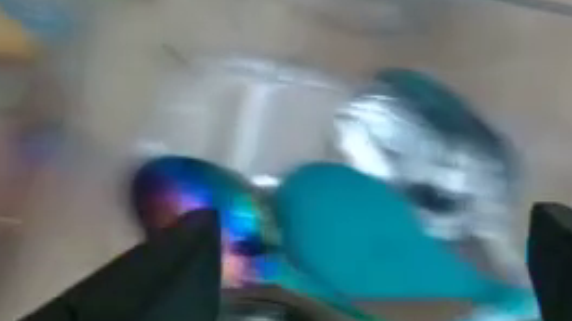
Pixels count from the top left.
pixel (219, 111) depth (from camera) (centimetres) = 22
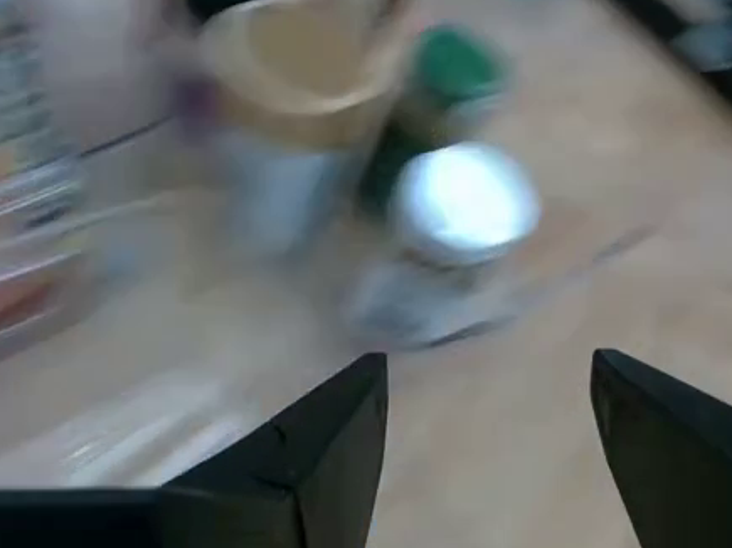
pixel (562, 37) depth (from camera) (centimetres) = 48
